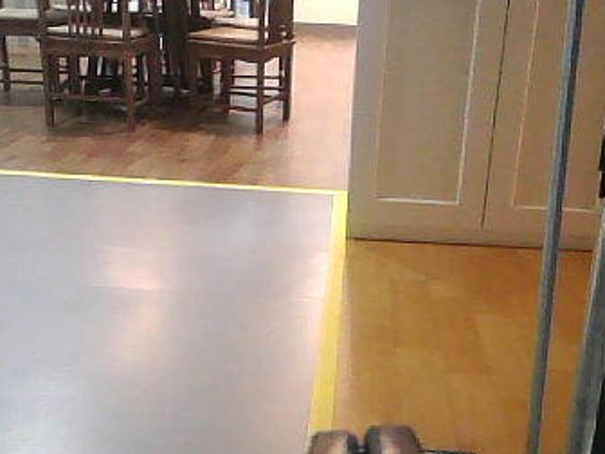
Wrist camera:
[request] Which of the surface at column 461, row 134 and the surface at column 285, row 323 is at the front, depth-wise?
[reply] The closer one is the surface at column 285, row 323.
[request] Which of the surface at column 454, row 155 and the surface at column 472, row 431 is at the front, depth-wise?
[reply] The closer one is the surface at column 472, row 431.
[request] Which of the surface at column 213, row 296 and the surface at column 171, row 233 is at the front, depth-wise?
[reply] The closer one is the surface at column 213, row 296.
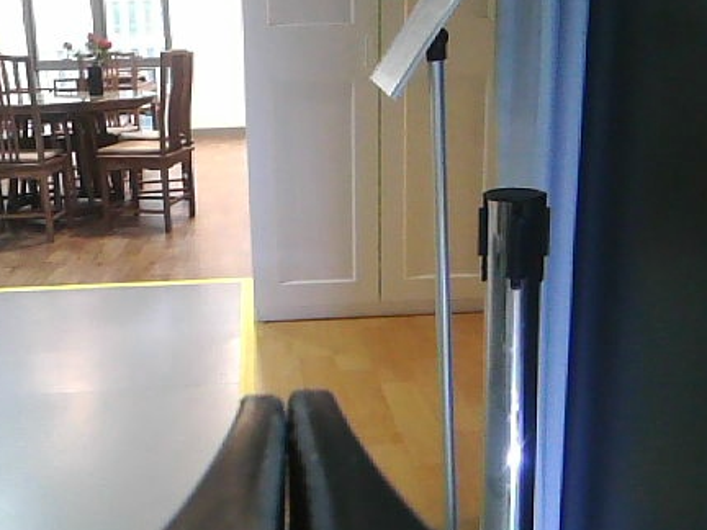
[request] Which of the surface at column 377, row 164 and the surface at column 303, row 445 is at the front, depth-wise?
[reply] The closer one is the surface at column 303, row 445.
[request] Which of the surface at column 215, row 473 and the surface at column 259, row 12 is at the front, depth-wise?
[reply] The closer one is the surface at column 215, row 473.
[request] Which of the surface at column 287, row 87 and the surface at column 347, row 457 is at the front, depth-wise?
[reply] The closer one is the surface at column 347, row 457.
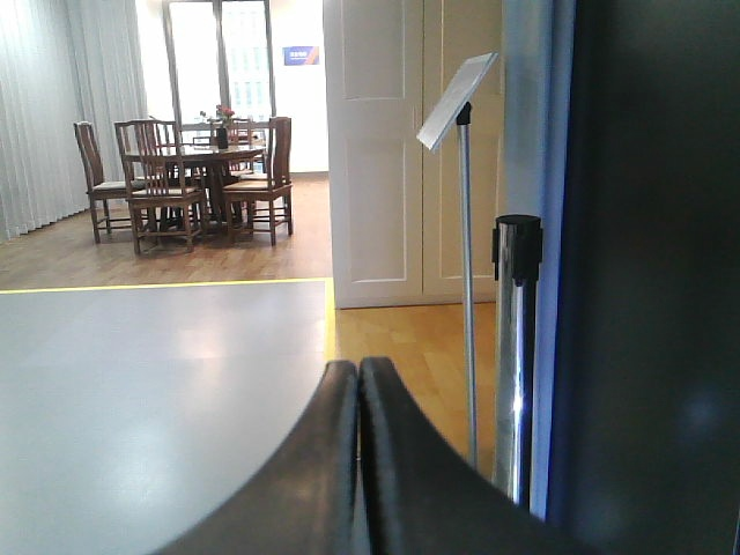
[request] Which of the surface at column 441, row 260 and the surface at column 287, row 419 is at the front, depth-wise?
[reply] The closer one is the surface at column 287, row 419.
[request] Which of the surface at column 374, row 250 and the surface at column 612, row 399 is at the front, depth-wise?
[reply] The closer one is the surface at column 612, row 399.
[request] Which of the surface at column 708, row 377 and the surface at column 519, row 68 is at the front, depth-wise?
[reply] The closer one is the surface at column 708, row 377.
